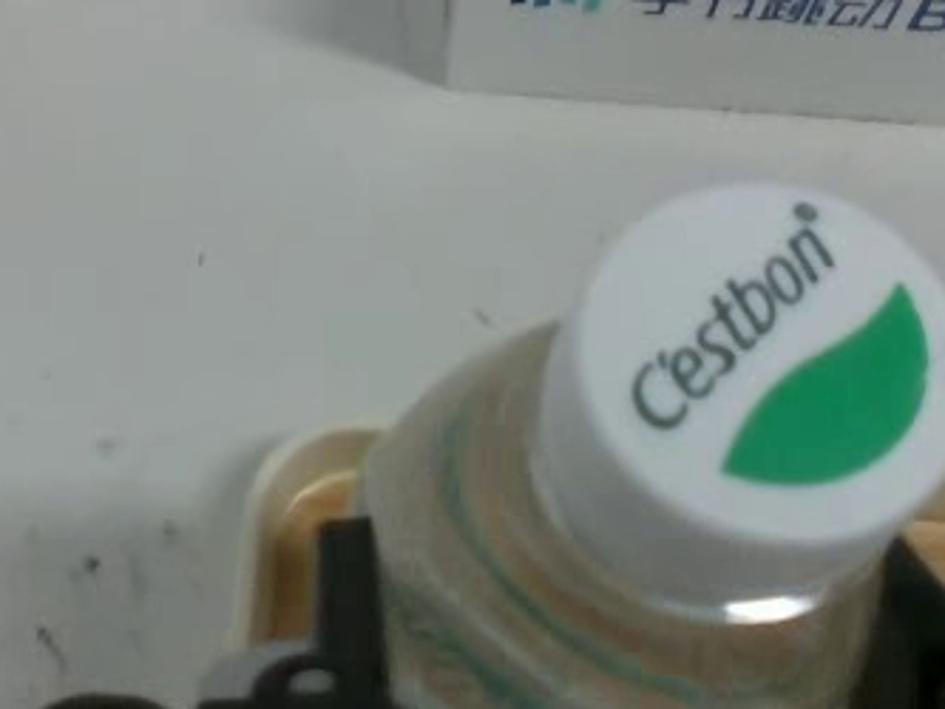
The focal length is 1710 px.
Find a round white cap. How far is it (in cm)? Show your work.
Pixel: (756, 404)
Opposite edges: (632, 581), (873, 220)
Size in the image = sqrt((873 - 632)^2 + (581 - 220)^2) = 434 px
Physical size ≈ 3.7 cm
Depth = focal length * physical size / size in the image = 1710 * 3.7 / 434 = 14.6 cm
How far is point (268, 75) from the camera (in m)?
0.36
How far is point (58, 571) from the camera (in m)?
0.33
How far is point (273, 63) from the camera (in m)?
0.36
